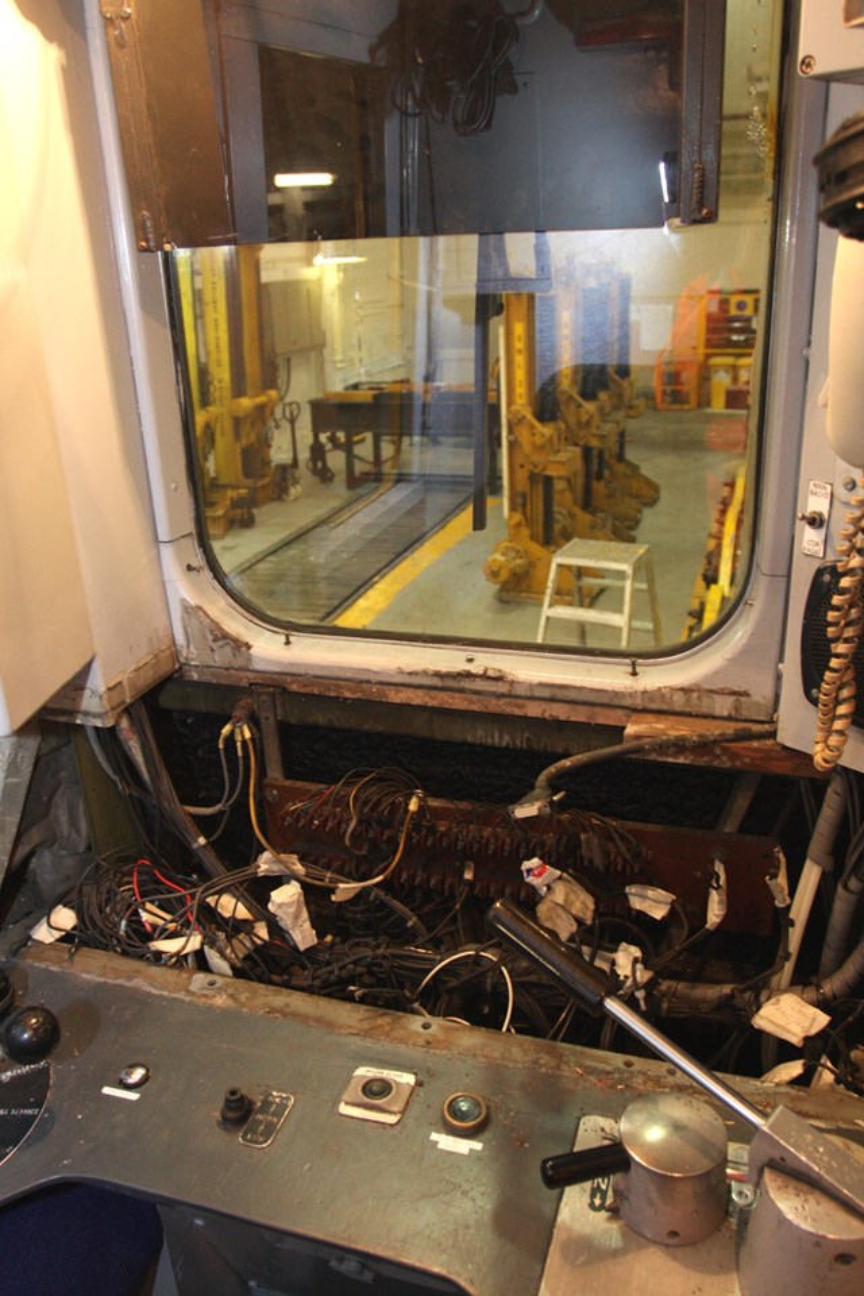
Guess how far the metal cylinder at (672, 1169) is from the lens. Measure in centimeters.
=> 107.0 cm
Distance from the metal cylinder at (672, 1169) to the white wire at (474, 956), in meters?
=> 0.357 m
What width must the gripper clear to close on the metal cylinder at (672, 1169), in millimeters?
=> 86 mm
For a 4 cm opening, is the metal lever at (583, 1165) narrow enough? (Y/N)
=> Y
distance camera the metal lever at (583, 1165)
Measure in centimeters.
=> 106.8 cm
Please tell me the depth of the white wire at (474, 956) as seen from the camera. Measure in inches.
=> 54.4 in
